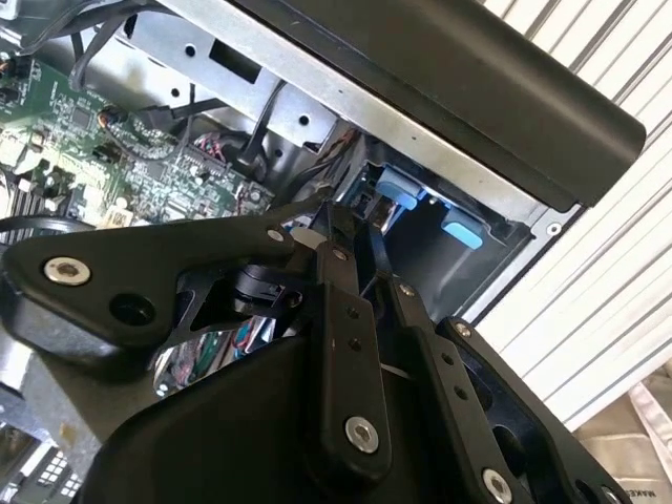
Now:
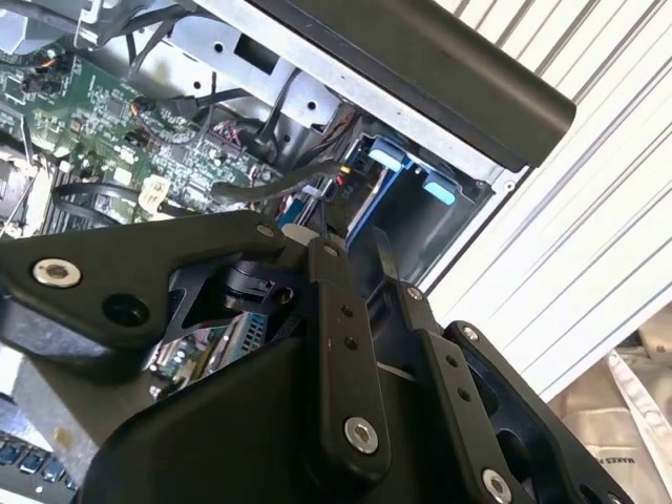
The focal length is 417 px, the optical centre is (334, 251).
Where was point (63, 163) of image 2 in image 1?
[22, 181]
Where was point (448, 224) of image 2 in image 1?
[469, 263]
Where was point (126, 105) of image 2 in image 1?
[94, 115]
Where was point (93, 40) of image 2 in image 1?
[16, 41]
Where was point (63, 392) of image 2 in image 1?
on the gripper
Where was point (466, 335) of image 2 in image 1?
on the gripper
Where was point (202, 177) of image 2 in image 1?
[182, 197]
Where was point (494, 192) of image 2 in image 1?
[533, 236]
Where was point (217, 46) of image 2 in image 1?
[189, 49]
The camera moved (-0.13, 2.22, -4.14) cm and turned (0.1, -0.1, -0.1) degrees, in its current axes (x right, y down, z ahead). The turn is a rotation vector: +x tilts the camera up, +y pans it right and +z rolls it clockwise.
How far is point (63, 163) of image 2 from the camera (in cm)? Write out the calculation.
Same point in image 1: (22, 181)
Lens distortion: small
With the camera's turn undone = (22, 181) rotated by (-0.1, 0.1, 0.1) degrees = (23, 181)
Parallax in x = 23 - 63 = -40 px
Pixels from centre = 23 - 334 = -311 px
Depth = (focal length * move right - pixels from centre * move ahead) / parallax = (417 * (-0.13) - (-311) * (-4.14)) / (-40) = (-54.21 - 1287.54) / (-40) = -1341.75 / (-40) = 33.5 cm
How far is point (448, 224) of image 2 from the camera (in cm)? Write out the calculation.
Same point in image 1: (469, 263)
Lens distortion: small
With the camera's turn undone = (469, 263) rotated by (-0.1, 0.1, 0.1) degrees = (470, 264)
Parallax in y = 264 - 224 = 40 px
Pixels from centre = 264 - 251 = 13 px
Depth = (focal length * move down - pixels from centre * move ahead) / parallax = (417 * 2.22 - 13 * (-4.14)) / 40 = (925.74 - (-53.82)) / 40 = 979.56 / 40 = 24.5 cm
